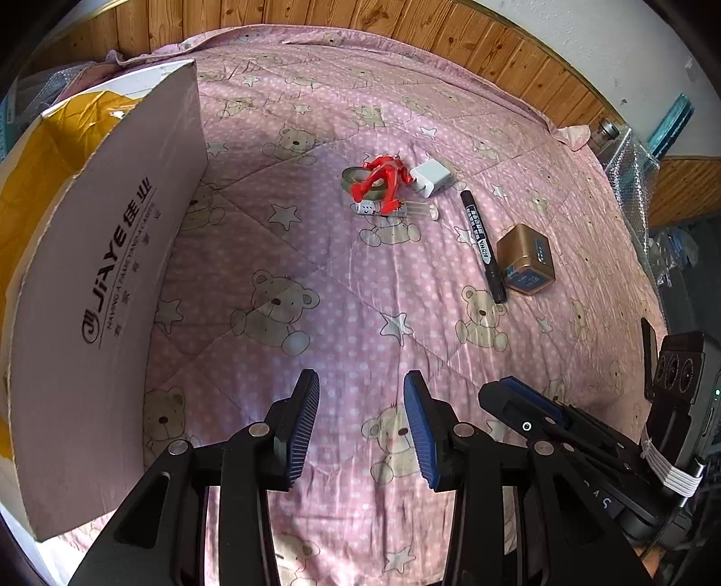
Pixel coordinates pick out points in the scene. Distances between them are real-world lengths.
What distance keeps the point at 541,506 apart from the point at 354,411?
147 millimetres

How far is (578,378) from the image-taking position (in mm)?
241

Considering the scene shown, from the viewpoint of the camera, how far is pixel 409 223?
0.826 ft

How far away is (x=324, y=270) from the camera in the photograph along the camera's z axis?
214mm

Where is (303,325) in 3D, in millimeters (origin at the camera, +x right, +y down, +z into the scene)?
(-40, 14, 194)

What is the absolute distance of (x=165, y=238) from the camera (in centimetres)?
16.8

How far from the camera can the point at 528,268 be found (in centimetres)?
22.1

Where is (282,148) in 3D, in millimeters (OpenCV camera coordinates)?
(-83, -166, 253)

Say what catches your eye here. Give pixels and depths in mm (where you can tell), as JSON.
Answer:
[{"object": "grey tape roll", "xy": [354, 178]}, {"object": "gold metal tin", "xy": [527, 259], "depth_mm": 219}, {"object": "pink bear-print quilt", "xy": [315, 270], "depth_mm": 212}, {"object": "small clear tube", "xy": [397, 209]}, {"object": "black marker pen", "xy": [483, 245], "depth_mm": 255}, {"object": "open cardboard box", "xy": [112, 280]}]

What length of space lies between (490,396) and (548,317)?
0.584 ft

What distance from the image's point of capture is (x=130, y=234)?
0.390 feet

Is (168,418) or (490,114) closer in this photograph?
(168,418)

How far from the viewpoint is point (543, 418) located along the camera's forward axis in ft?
0.38

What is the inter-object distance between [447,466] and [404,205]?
234 millimetres

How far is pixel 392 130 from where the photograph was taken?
30.4 centimetres

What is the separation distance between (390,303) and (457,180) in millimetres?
193

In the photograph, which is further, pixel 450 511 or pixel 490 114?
pixel 490 114

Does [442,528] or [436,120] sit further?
[436,120]
